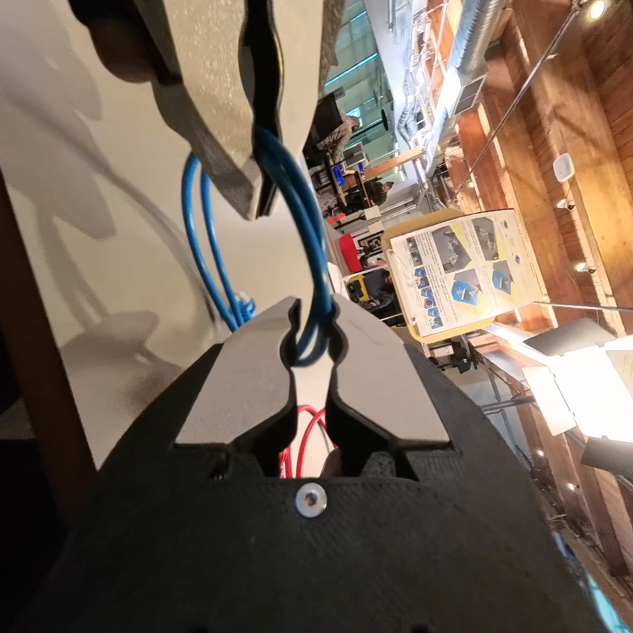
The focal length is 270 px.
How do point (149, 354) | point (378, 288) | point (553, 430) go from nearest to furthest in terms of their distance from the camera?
1. point (149, 354)
2. point (553, 430)
3. point (378, 288)

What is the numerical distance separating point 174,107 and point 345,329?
98 millimetres

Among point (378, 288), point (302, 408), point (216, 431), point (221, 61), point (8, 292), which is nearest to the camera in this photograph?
point (216, 431)

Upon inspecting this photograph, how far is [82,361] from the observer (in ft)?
0.387

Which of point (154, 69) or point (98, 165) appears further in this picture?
point (98, 165)

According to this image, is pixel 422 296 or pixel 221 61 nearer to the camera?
pixel 221 61

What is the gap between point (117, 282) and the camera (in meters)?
0.145

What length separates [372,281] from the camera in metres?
2.585

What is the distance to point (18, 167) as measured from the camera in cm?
11.7

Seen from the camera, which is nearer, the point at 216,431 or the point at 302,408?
the point at 216,431

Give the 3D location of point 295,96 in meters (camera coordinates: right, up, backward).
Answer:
(-0.009, 0.090, -0.109)

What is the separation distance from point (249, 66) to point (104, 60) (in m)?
0.054

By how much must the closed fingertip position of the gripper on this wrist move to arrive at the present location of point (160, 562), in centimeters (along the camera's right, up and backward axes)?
(-2.4, -4.8, 10.2)

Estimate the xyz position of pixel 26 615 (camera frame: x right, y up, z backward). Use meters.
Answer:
(-0.044, -0.046, -0.041)

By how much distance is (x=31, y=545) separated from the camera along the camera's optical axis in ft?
0.372

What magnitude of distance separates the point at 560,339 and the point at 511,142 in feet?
15.527

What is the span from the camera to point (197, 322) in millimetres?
191

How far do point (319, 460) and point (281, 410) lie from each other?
272 mm

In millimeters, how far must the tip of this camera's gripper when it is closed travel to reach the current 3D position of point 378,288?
2546

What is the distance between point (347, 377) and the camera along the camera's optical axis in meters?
0.081

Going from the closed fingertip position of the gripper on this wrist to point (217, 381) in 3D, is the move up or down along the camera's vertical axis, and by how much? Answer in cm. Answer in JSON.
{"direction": "down", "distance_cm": 2.8}

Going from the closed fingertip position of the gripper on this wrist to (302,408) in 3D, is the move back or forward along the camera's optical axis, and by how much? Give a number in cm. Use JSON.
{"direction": "forward", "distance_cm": 15.1}

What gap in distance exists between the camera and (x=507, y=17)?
11.349 ft

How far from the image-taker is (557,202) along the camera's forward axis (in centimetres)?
369.0

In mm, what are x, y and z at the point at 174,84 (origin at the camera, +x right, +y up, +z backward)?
(-46, 74, -85)

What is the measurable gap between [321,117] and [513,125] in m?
2.798

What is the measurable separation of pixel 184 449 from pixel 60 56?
9.18 inches
